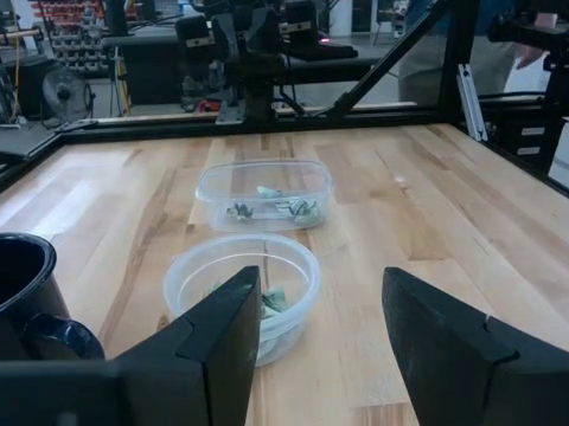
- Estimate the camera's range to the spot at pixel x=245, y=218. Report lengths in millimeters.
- 383 mm.
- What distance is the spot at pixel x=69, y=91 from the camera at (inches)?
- 121.2 in.
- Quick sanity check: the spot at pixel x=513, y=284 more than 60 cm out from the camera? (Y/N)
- N.
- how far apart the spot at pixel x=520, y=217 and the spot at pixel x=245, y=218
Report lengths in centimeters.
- 25.4 cm.
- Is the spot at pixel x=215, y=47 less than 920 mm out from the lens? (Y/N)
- Y.
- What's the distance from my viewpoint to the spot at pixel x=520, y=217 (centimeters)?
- 34.1 cm.
